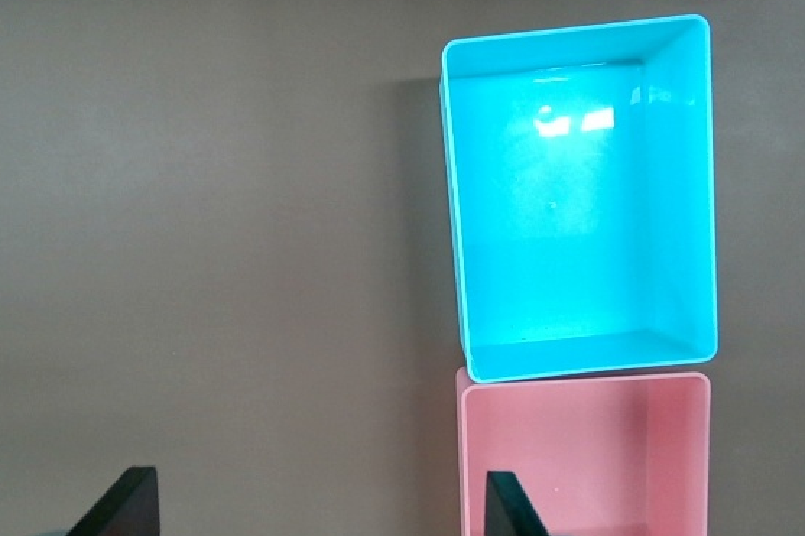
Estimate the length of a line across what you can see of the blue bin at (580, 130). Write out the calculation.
Physical size ≈ 32.1 cm
Edges: (572, 28), (600, 371)
Size in the image = √((600 - 572)² + (371 - 28)²) = 344 px
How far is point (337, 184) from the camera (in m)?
0.61
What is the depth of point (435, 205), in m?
0.62
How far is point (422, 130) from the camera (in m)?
0.61
